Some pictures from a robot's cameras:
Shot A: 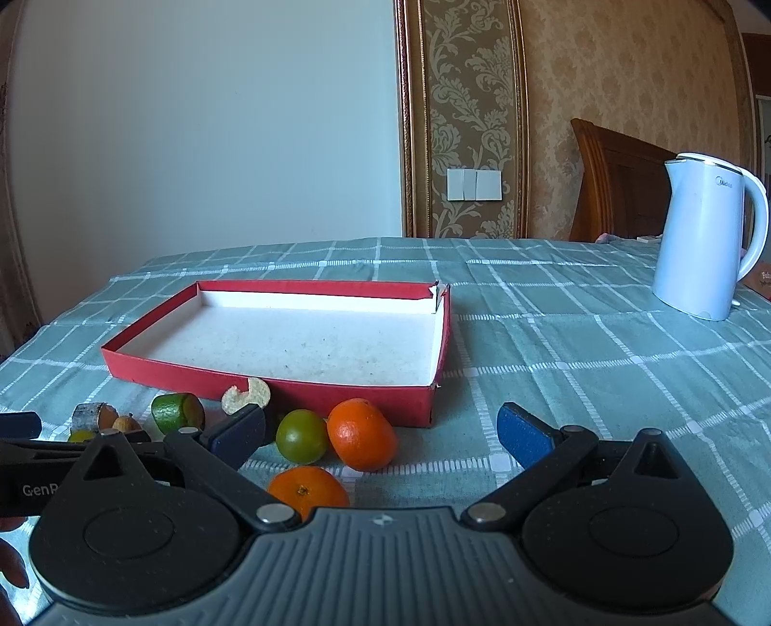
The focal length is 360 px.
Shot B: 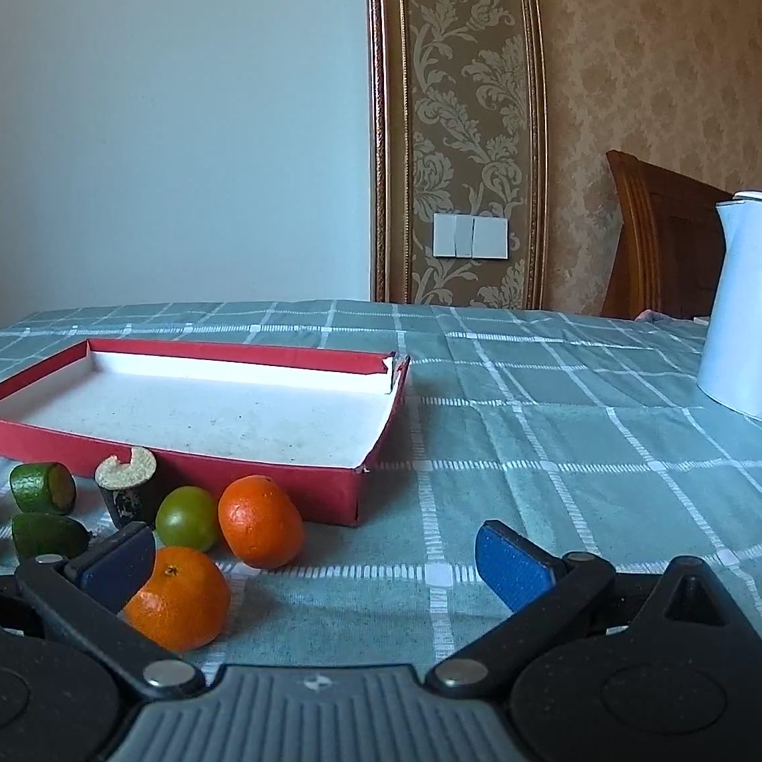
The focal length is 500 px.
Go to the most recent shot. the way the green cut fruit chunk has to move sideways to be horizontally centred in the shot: right.
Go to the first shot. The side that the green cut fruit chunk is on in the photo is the left.
